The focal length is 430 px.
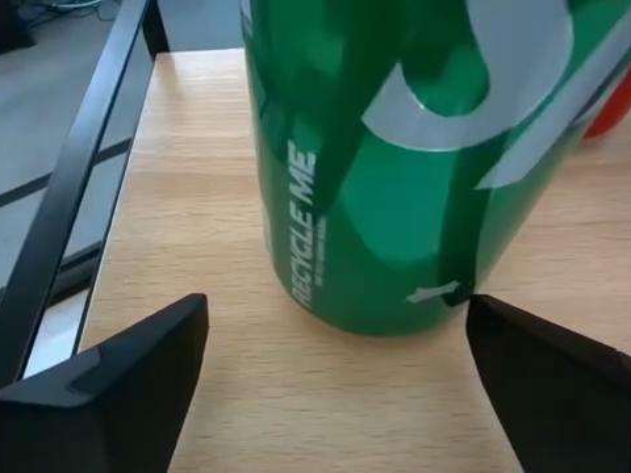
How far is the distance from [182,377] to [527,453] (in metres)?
0.07

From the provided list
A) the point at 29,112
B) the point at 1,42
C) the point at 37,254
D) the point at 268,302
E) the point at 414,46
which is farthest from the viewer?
the point at 1,42

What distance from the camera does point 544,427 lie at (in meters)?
0.08

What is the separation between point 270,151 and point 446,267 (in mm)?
44

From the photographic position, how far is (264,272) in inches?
5.45

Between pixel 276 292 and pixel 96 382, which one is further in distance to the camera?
pixel 276 292

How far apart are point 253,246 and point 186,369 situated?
0.196 feet

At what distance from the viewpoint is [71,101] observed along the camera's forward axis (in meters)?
1.81

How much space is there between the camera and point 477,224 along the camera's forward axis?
83 millimetres

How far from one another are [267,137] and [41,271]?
6.5cm

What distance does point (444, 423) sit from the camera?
11.2 cm

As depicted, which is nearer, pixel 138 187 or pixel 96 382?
pixel 96 382

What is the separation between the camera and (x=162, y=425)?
8.0 centimetres

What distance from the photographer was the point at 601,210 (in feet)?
0.50

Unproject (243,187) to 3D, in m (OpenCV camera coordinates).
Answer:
(-0.027, -0.019, 0.160)

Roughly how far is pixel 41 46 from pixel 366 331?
2.63m

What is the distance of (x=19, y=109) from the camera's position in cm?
177.4

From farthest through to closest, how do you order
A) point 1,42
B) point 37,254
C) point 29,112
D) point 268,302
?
point 1,42 → point 29,112 → point 268,302 → point 37,254

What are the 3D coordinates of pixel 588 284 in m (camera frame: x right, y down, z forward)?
(0.083, 0.015, 0.135)

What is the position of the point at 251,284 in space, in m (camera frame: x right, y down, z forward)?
(-0.021, 0.015, 0.136)

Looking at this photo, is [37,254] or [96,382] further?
[37,254]

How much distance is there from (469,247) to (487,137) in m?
0.03

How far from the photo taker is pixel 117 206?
0.501ft
